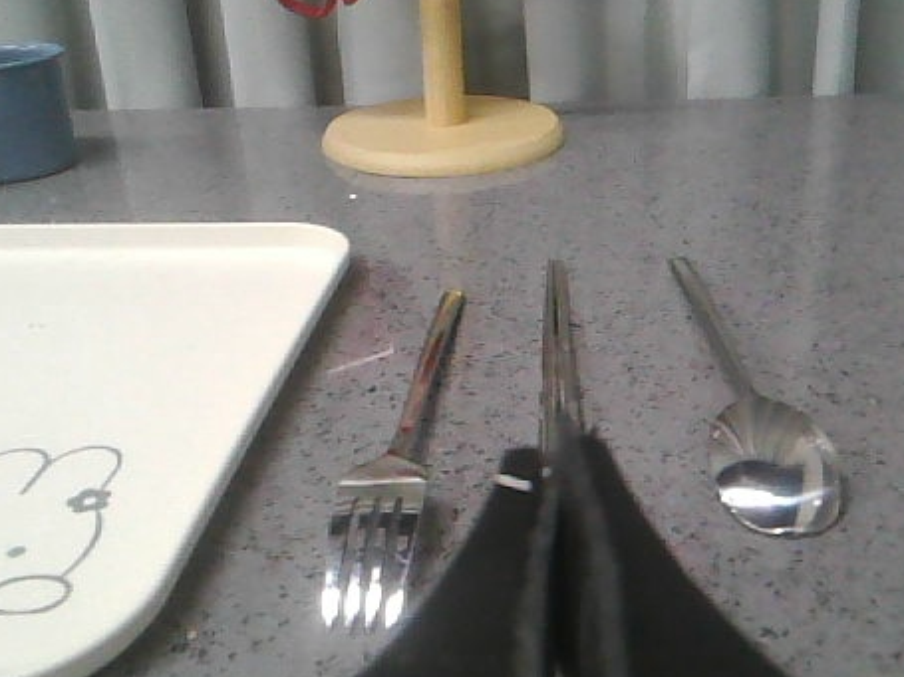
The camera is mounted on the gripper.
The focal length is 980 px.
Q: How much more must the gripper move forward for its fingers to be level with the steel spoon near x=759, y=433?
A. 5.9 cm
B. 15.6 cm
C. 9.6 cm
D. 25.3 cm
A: B. 15.6 cm
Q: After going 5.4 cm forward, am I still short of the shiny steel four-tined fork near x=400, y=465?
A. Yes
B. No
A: A. Yes
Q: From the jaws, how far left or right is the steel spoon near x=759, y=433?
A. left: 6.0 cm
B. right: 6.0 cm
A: B. right: 6.0 cm
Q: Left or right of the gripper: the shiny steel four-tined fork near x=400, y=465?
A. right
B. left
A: B. left
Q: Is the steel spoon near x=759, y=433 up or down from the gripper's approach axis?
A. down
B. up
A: A. down
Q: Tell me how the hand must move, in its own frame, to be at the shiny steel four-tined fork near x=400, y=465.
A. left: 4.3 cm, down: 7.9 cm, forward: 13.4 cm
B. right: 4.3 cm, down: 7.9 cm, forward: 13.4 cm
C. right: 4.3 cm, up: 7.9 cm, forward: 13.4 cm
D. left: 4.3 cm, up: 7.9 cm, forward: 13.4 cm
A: A. left: 4.3 cm, down: 7.9 cm, forward: 13.4 cm
